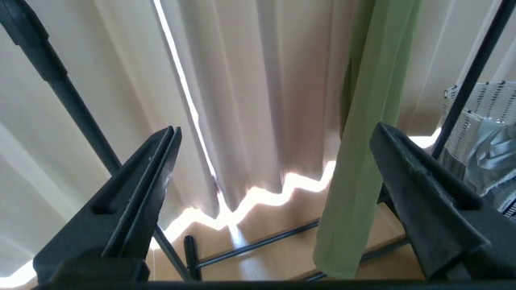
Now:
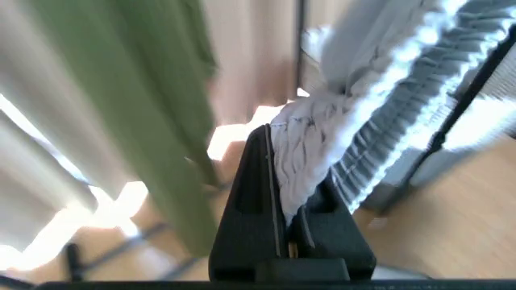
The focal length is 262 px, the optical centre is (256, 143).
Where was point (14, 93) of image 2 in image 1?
[204, 105]
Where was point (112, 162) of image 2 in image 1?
[240, 172]
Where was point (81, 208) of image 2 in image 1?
[202, 206]
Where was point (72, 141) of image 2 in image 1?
[222, 149]
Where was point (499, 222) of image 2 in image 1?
out of view
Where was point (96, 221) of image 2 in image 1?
[209, 221]
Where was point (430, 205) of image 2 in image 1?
out of view
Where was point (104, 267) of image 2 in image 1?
[215, 264]
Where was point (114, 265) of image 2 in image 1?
[223, 265]
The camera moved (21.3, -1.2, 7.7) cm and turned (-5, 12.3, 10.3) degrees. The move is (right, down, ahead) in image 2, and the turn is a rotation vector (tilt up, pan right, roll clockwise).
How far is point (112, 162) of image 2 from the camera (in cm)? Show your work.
Same point in image 1: (240, 172)
Lens distortion: small
With the camera's turn undone = (240, 172) rotated by (5, -12.3, -10.3) degrees = (186, 157)
Disparity in x = 186 - 112 = 74 px
Pixels from centre = 186 - 256 = -70 px
Depth = (focal length × move right - pixels from centre × move ahead) / disparity = (262 × 21.3 - (-70) × 7.7) / 74 = (5580.6 - (-539)) / 74 = 6119.6 / 74 = 82.7 cm
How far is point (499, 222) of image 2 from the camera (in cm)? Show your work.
Same point in image 1: out of view, so can't triangulate
Depth ≈ 77.5 cm
